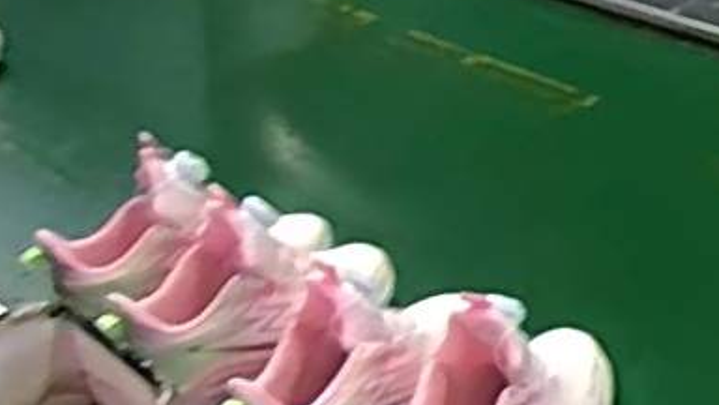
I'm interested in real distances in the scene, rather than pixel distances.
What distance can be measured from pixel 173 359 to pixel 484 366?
230 millimetres

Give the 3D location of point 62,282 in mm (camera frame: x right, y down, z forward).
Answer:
(-221, 62, 943)

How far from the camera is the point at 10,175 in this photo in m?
1.252

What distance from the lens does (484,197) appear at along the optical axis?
1.419m

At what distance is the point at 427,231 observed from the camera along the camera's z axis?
139.5 centimetres

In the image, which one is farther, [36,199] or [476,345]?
[36,199]

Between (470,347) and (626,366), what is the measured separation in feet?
0.662

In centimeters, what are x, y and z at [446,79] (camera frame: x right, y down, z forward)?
(10.3, -14.3, 140.8)

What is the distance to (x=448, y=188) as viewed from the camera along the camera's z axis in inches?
55.59

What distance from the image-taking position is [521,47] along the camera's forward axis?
60.51 inches

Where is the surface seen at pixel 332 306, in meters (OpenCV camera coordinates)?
(-0.017, 0.068, 0.788)

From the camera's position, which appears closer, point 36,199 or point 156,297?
point 156,297

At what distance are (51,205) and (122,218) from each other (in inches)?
11.59

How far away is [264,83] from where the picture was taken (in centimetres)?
137.9

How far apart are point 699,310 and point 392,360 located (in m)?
0.276

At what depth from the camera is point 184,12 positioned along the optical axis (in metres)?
1.531

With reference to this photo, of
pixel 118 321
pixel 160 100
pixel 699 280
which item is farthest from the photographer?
pixel 160 100

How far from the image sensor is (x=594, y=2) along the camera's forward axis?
147.5 cm

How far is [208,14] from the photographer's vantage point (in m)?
1.550

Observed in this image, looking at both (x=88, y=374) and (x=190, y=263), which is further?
(x=190, y=263)

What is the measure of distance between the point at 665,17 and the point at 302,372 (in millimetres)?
780

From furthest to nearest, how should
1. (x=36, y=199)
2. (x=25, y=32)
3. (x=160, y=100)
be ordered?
(x=25, y=32) → (x=160, y=100) → (x=36, y=199)

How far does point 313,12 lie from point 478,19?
21.1 cm
